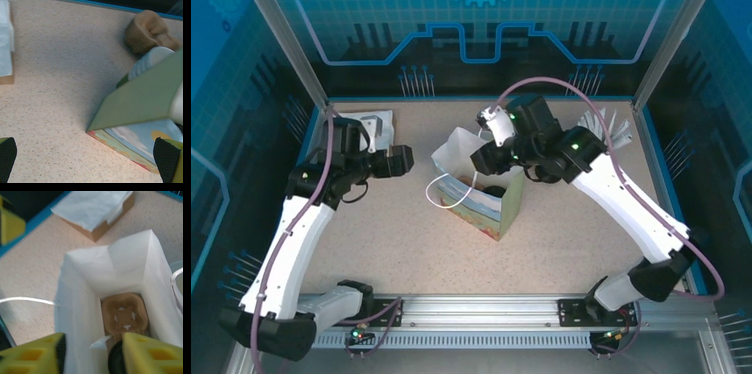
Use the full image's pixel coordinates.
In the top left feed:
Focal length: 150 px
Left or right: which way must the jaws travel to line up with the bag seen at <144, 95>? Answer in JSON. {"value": "right"}
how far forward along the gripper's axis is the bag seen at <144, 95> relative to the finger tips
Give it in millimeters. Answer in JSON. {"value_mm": 117}
